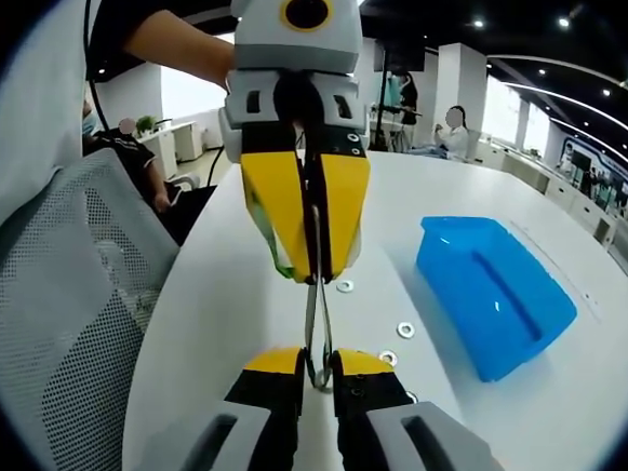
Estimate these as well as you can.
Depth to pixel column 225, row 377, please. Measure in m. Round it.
0.13 m
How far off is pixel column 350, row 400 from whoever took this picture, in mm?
62 mm
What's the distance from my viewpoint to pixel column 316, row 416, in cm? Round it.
11 cm
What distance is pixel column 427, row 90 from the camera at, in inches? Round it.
133 in
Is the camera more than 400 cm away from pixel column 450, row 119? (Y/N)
N
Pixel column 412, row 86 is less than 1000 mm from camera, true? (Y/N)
N
